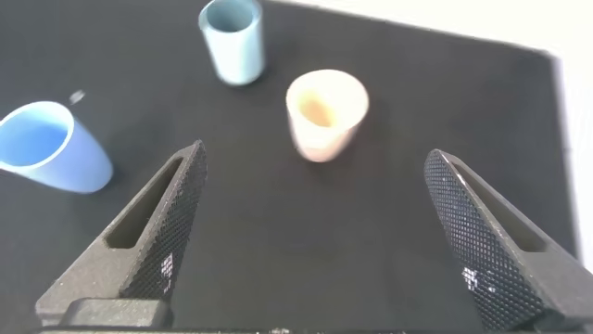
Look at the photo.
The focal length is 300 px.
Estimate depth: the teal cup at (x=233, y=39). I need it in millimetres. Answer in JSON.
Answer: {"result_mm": 368}
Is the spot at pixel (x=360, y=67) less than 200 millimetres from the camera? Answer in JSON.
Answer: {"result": false}
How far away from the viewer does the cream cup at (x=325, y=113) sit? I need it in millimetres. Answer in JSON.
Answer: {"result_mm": 377}
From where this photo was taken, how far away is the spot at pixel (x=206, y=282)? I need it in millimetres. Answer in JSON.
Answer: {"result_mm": 341}
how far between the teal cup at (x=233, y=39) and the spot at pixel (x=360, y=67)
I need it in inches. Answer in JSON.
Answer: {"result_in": 8.4}
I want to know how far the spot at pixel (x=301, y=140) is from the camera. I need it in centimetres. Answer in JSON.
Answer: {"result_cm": 37.0}
